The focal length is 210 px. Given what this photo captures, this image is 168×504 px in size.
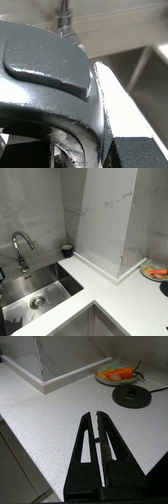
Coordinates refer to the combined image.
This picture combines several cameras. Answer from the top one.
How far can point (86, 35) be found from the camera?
1.859ft

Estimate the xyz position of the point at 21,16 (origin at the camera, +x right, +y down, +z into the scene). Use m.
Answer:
(-0.145, -0.155, 0.463)

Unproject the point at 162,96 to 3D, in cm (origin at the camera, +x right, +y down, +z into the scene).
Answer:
(21.3, 3.5, 61.2)

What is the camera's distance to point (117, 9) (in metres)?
0.58

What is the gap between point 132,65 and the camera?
0.62 meters

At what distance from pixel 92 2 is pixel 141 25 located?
0.571 ft

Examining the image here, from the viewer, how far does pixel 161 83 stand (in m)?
0.60

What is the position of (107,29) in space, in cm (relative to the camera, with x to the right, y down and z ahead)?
(6.0, -15.1, 59.0)

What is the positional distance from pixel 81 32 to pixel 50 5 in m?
0.12

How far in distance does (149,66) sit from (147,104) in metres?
0.12

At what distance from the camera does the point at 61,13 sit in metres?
0.44

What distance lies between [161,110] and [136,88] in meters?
0.11

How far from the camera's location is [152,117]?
669 mm

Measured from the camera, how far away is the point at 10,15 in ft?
1.47

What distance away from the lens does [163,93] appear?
607mm

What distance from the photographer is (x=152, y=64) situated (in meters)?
0.61

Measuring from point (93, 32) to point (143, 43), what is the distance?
14.0 centimetres
